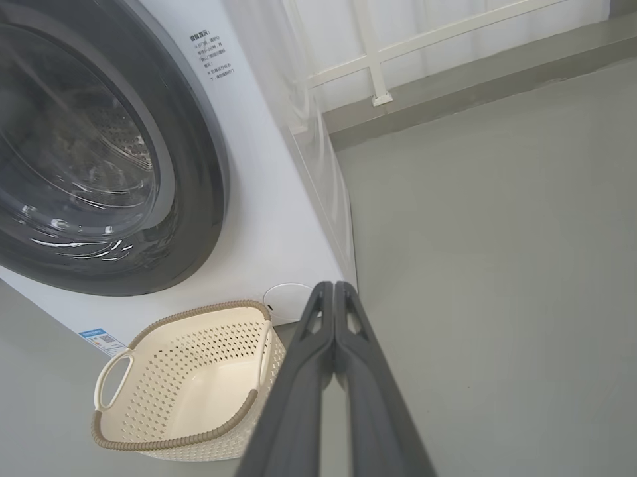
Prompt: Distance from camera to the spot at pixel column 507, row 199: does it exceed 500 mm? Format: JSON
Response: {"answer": true}

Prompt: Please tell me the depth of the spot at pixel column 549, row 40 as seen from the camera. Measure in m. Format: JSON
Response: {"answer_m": 1.04}

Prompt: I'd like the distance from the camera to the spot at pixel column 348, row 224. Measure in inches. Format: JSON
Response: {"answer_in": 28}

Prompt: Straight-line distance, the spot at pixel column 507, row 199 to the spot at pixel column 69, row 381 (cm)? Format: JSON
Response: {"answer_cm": 108}

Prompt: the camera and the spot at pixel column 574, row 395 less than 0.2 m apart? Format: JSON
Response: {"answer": false}

